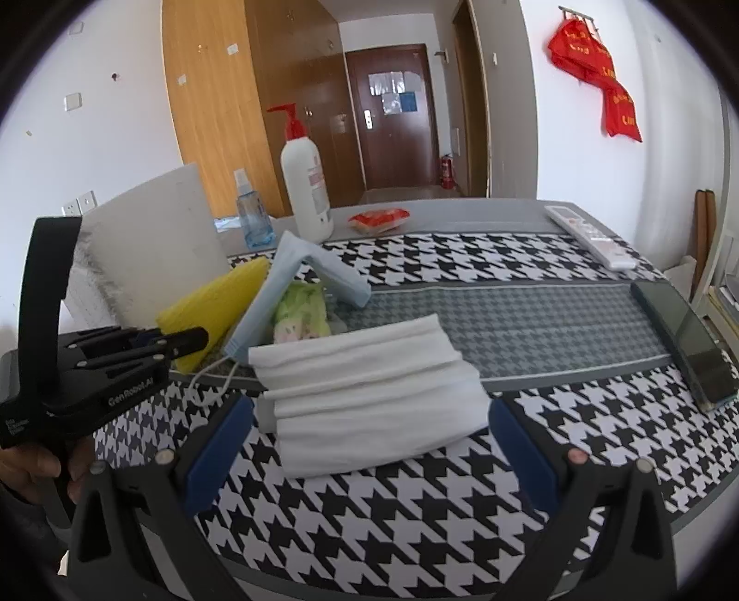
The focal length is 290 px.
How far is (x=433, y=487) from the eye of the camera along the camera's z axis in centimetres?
11.6

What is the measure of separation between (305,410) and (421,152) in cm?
379.2

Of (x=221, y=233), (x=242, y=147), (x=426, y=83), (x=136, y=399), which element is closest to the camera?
(x=136, y=399)

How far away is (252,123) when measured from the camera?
1.07m

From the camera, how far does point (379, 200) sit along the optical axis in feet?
10.20

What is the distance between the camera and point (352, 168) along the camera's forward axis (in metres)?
2.88

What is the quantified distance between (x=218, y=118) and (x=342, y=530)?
1653mm

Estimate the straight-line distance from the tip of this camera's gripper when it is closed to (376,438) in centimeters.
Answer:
2.6

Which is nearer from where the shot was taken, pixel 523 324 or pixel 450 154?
pixel 523 324

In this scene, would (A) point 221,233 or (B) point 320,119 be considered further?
(B) point 320,119

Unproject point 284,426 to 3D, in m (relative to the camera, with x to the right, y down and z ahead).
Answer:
(-0.046, 0.060, 0.139)

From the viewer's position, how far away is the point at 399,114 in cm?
290.1

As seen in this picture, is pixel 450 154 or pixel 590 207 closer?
pixel 590 207

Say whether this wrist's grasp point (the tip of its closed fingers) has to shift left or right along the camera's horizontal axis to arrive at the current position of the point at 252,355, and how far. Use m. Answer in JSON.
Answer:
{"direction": "left", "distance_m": 0.067}

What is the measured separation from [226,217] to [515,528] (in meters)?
1.74

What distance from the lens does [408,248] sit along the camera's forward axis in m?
0.32

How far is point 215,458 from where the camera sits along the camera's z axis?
71 millimetres

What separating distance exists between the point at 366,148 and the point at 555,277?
369.0 cm

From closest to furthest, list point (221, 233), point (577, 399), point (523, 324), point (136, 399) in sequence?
point (136, 399), point (577, 399), point (523, 324), point (221, 233)

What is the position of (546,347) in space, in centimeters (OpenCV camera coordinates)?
(12.5, 2.3, 17.3)

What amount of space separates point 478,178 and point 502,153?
102.5 centimetres

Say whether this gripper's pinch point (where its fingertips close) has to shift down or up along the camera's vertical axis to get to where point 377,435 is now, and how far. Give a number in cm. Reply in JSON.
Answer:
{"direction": "down", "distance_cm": 2.4}

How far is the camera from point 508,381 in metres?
0.16

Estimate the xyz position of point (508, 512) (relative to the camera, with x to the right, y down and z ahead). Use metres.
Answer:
(0.065, 0.093, 0.097)

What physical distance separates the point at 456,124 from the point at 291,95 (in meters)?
2.00

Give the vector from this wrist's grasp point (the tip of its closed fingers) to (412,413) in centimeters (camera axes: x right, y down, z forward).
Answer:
(2.0, 1.4, 0.9)

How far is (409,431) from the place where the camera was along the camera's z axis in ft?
0.43
